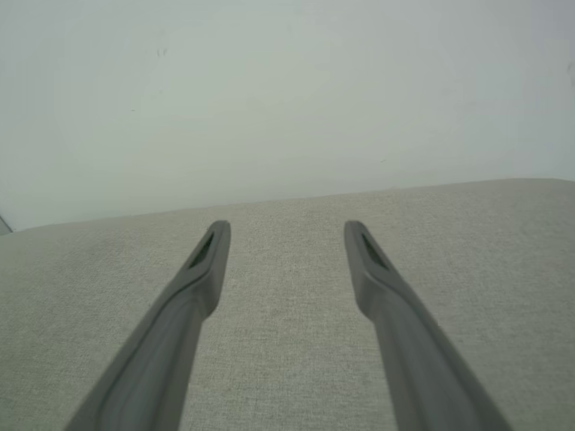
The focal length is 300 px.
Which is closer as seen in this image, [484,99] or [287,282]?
[287,282]

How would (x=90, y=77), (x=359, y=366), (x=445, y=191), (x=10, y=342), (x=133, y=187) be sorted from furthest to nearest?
(x=133, y=187) → (x=90, y=77) → (x=445, y=191) → (x=10, y=342) → (x=359, y=366)

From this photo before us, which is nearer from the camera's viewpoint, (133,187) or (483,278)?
(483,278)

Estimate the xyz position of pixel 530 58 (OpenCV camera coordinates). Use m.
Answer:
(0.399, -0.257, 0.465)

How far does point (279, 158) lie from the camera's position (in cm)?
59.9

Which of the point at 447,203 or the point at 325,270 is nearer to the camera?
the point at 325,270

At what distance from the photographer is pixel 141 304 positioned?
12.10 inches

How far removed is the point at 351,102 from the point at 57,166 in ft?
2.233

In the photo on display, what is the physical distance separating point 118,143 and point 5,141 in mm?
296

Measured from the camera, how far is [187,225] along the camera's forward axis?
1.451ft

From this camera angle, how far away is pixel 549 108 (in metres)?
0.501

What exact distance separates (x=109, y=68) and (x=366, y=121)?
0.495 metres

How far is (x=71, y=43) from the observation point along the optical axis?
521 millimetres

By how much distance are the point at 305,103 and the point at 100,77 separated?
0.401 meters

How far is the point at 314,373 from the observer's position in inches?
8.58

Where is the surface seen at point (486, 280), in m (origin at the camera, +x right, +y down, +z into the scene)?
(0.179, 0.059, 0.264)

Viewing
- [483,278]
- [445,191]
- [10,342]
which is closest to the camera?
[483,278]

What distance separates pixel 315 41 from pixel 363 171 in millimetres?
254

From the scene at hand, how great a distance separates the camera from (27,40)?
0.524m

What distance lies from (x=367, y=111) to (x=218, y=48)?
0.287m

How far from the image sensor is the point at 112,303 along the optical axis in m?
0.317

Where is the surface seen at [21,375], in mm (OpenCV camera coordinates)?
(-248, 149, 258)

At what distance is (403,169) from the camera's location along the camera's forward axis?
1.912 feet
